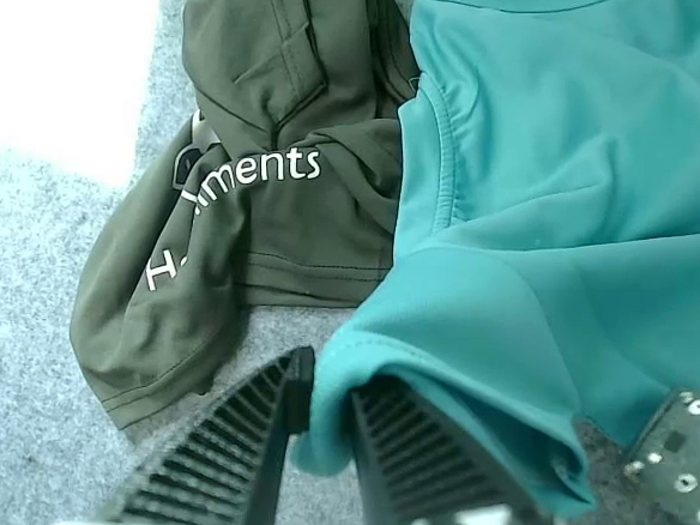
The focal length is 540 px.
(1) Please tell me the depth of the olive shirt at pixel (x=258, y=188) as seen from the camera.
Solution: about 27.3 cm
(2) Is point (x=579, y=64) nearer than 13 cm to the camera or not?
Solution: no
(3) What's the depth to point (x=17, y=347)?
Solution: about 33.0 cm
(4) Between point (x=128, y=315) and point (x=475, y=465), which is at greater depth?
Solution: point (x=128, y=315)
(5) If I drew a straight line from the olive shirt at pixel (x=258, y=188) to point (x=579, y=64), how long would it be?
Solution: about 16.9 cm
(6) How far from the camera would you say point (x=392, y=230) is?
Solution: about 27.1 cm
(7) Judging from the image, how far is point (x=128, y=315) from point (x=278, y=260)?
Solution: about 8.4 cm
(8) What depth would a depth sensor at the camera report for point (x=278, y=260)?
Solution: about 28.9 cm
